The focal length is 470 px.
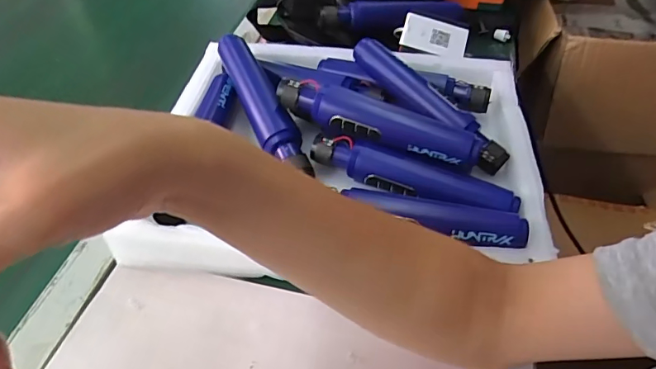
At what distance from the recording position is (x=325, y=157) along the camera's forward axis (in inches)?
17.26

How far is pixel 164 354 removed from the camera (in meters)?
0.359

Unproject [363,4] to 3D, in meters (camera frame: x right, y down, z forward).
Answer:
(0.046, -0.229, 0.587)

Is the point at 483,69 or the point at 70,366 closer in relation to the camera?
the point at 70,366

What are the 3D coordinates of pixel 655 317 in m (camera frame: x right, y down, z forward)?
(0.179, 0.073, 0.246)

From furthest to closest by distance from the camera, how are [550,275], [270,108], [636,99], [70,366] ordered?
[636,99], [270,108], [70,366], [550,275]

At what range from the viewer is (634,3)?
2.630ft

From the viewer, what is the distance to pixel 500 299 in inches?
11.44

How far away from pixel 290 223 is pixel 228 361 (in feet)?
0.576

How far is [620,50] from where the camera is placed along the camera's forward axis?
0.629 meters

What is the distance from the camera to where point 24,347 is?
0.357 meters

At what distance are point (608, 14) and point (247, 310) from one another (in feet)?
3.358

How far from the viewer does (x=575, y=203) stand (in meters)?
0.683

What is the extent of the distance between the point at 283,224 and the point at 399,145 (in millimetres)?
206

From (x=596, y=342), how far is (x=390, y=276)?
134mm

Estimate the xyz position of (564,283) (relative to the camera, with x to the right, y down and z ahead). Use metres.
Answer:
(0.145, 0.061, 0.279)

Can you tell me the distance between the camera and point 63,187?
156 millimetres

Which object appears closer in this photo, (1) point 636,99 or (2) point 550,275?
(2) point 550,275

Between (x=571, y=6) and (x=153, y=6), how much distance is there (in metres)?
0.844

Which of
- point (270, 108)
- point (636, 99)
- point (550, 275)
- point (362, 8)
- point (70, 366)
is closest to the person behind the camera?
point (550, 275)

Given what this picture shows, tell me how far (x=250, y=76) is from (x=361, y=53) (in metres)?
0.116

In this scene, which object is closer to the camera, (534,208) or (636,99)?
(534,208)

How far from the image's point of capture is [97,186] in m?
0.165
